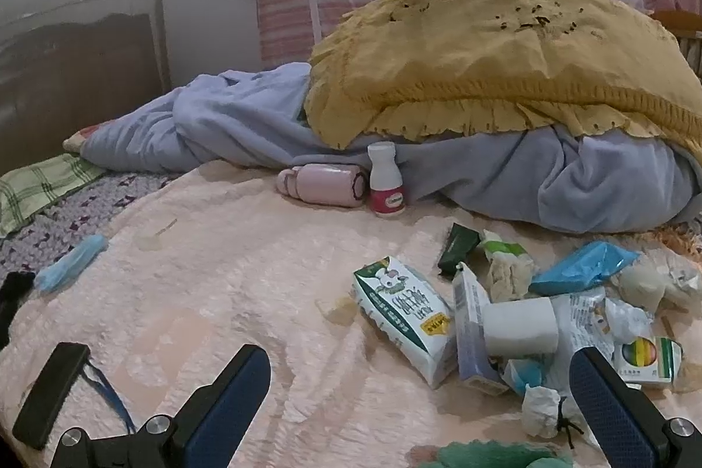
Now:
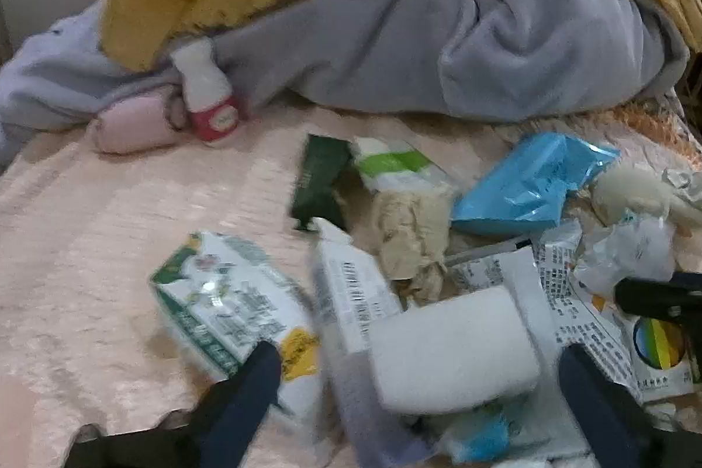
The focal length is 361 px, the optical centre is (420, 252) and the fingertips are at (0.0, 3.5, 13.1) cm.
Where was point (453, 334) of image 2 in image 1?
[522, 317]
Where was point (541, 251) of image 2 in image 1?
[576, 299]
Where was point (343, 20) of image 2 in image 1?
[484, 155]
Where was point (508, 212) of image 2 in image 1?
[562, 279]
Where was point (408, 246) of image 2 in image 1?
[506, 286]
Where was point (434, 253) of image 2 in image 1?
[518, 294]
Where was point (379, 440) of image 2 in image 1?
[476, 362]
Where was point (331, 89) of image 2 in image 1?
[470, 197]
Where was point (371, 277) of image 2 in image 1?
[484, 298]
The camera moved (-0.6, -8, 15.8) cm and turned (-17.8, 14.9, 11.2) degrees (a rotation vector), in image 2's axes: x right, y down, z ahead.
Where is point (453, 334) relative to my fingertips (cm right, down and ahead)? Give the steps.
Same point in image 1: (522, 317)
Lens distortion: small
Corrected for the turn = (522, 317) rotated by (17.8, -14.9, -11.2) degrees = (425, 192)
Disparity in y = 192 - 334 = -142 px
Pixels from centre = 192 - 252 = -60 px
Depth = (focal length * move down - pixels from centre * move ahead) / disparity = (361 * (-8) - (-60) * 15.8) / (-142) = (-2888 - (-948)) / (-142) = -1940 / (-142) = 13.7 cm
Right of the camera = (x - centre x) * depth / focal length = (453 - 420) * 13.7 / 361 = 1.3 cm
Down from the camera = (y - centre y) * depth / focal length = (334 - 252) * 13.7 / 361 = 3.1 cm
Offset = (right, down, depth) - fingertips = (1.3, 3.1, 13.7) - (0.0, 3.5, 13.1) = (1.3, -0.4, 0.6) cm
Would the fingertips close on that exact spot? maybe
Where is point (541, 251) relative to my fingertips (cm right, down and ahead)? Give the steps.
Same point in image 1: (576, 299)
Lens distortion: small
Corrected for the turn = (576, 299) rotated by (17.8, -14.9, -11.2) degrees = (470, 166)
Disparity in y = 166 - 251 = -85 px
Pixels from centre = 166 - 252 = -86 px
Depth = (focal length * move down - pixels from centre * move ahead) / disparity = (361 * (-8) - (-86) * 15.8) / (-85) = (-2888 - (-1358.8)) / (-85) = -1529.2 / (-85) = 18.0 cm
Right of the camera: about 6.3 cm
Down from the camera: about 0.0 cm
Offset = (right, down, depth) - fingertips = (6.3, 0.0, 18.0) - (0.0, 3.5, 13.1) = (6.3, -3.5, 4.9) cm
Would the fingertips close on that exact spot? no
